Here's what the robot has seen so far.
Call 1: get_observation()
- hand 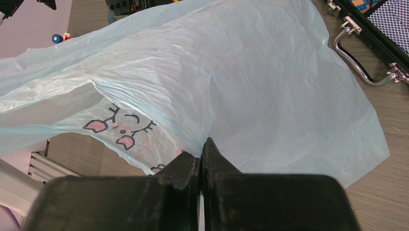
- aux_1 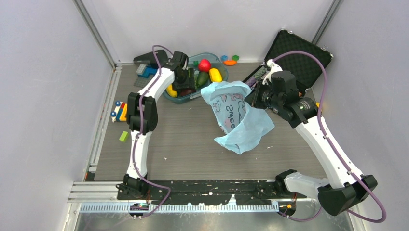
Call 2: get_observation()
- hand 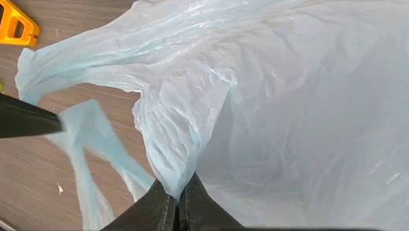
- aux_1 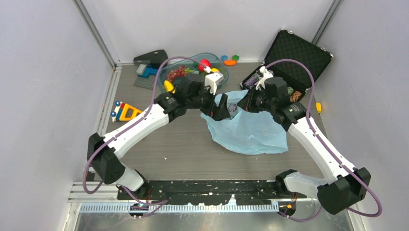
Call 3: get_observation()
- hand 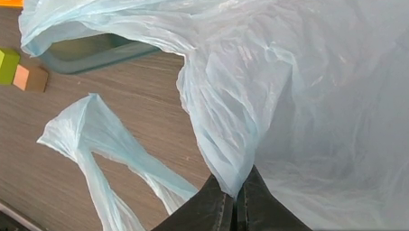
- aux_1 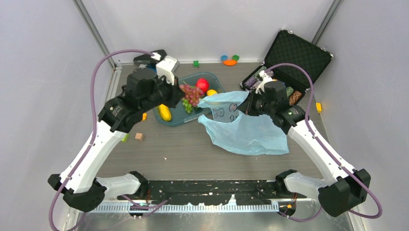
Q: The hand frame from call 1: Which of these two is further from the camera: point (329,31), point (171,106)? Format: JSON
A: {"answer": "point (329,31)"}
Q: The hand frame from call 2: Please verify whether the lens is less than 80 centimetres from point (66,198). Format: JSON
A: {"answer": true}
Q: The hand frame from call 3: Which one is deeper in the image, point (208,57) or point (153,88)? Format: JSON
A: {"answer": "point (153,88)"}
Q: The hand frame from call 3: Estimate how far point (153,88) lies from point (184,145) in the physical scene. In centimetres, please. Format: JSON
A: {"answer_cm": 8.1}
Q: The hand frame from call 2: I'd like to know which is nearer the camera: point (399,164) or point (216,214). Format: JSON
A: {"answer": "point (216,214)"}
